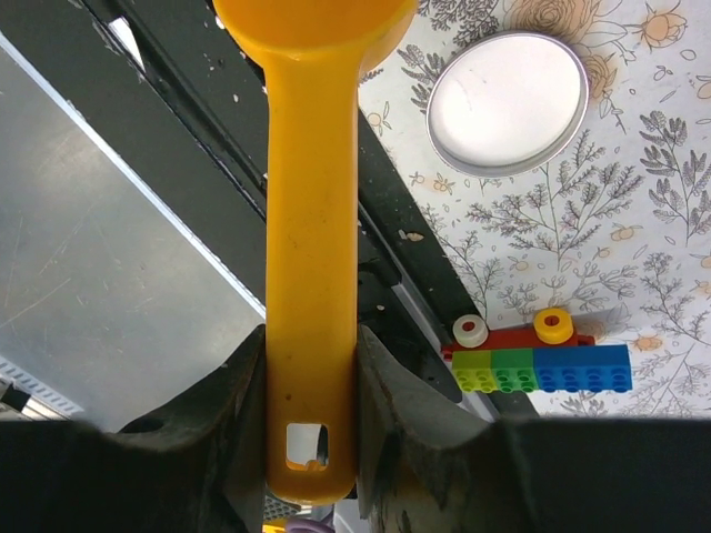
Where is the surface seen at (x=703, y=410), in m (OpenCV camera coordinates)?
(0.327, 0.136, 0.476)

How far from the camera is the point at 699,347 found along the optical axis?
416 mm

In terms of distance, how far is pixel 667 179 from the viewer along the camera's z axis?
1.024 ft

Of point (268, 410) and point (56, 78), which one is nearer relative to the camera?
point (268, 410)

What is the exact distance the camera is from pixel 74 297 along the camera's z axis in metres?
0.430

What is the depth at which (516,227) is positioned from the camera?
345 mm

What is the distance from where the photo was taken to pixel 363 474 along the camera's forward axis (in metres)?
0.103

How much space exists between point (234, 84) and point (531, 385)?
0.314 m

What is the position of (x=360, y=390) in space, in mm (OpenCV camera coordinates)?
(1, 28, 109)

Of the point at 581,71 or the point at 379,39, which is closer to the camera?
the point at 379,39

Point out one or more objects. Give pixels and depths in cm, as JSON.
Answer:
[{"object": "scoop", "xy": [311, 221], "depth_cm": 11.3}]

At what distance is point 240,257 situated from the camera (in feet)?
1.238

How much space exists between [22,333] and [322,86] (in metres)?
0.515

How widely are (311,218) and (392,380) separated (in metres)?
0.042

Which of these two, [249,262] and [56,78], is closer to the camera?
[56,78]

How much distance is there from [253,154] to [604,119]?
213 millimetres

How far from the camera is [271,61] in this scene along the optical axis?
4.66 inches

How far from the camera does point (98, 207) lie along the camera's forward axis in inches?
13.89
